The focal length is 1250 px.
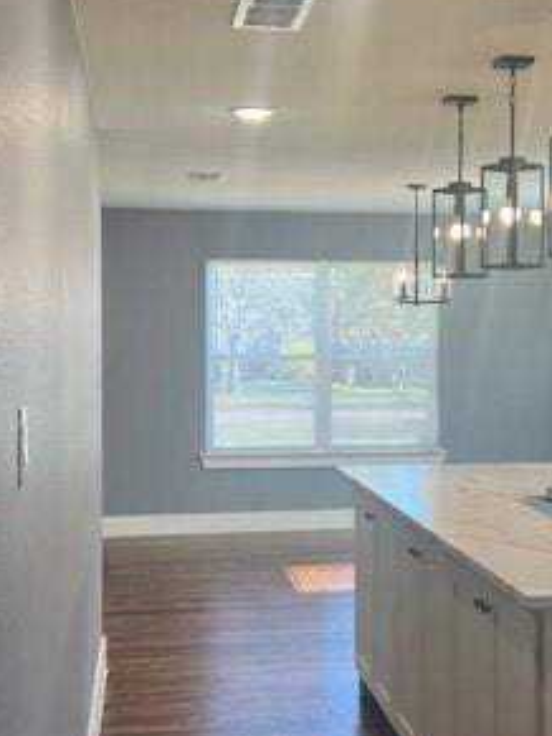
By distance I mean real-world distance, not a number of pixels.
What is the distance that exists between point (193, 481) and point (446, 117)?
16.0ft

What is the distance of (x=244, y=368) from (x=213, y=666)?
3804 mm

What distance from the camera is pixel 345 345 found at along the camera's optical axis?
361 inches

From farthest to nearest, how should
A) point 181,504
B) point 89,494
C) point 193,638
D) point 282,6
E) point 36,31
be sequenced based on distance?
point 181,504 > point 193,638 > point 89,494 > point 282,6 > point 36,31

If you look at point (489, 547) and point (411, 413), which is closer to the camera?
point (489, 547)

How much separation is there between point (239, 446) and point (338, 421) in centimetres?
74

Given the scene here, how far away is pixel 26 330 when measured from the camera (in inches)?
74.5

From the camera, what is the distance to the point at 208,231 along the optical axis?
8972mm

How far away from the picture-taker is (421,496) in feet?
14.0

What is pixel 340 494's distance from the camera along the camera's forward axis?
9.19 meters

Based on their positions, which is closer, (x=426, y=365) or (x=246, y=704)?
(x=246, y=704)

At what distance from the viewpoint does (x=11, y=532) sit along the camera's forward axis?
170cm

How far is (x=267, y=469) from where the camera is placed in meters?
9.06

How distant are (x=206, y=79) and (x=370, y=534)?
183cm

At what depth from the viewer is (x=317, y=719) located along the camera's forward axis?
4.76m

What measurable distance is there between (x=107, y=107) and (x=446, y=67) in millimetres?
1357

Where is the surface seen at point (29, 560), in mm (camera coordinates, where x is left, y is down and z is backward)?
(377, 295, -1964)

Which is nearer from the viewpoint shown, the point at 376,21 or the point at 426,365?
the point at 376,21

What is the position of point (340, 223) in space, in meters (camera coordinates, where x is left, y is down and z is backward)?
(-0.47, -1.05, -9.07)

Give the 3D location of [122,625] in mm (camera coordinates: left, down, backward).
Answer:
(754, 1278, -6320)

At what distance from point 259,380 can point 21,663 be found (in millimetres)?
7265

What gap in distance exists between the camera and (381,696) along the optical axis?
464cm

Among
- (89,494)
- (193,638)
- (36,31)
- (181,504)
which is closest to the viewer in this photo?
(36,31)
